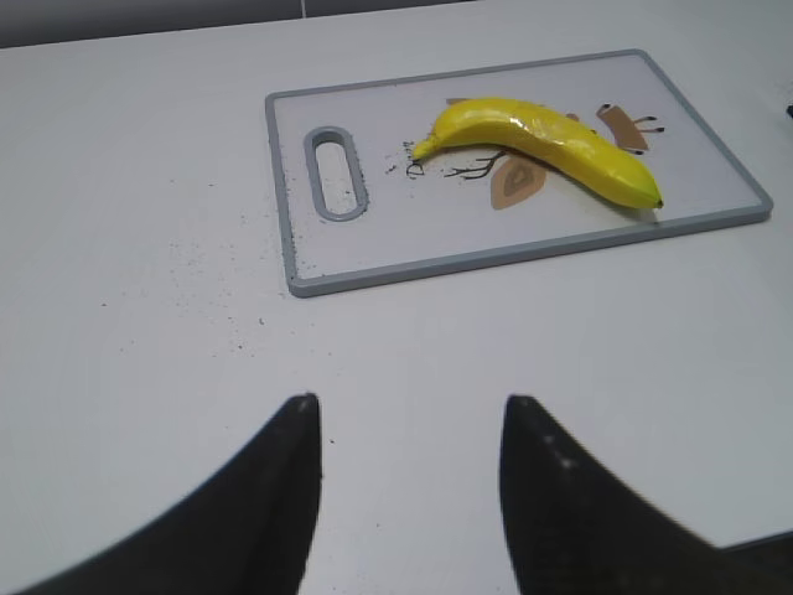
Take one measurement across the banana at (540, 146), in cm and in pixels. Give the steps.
Actual span ≈ 16.1 cm
Edges: (435, 123), (648, 170)
Apparent span = sqrt((648 - 435)^2 + (170 - 123)^2) = 218 px
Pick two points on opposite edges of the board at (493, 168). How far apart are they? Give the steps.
Actual span ≈ 35.9 cm
Edges: (276, 196), (719, 139)
Apparent span = sqrt((719 - 276)^2 + (196 - 139)^2) = 447 px
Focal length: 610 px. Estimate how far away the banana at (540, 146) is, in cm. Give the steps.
Depth = focal length * actual span / apparent span = 610 * 16.1 / 218 = 45.1 cm
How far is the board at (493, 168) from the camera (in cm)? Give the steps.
Depth = focal length * actual span / apparent span = 610 * 35.9 / 447 = 49.0 cm
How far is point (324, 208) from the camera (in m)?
0.460
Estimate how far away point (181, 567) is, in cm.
6.5
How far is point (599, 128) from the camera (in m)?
0.511
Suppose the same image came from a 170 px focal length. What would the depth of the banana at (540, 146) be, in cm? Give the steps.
Depth = focal length * actual span / apparent span = 170 * 16.1 / 218 = 12.6 cm
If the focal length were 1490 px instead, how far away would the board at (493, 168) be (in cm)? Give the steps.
Depth = focal length * actual span / apparent span = 1490 * 35.9 / 447 = 119.7 cm
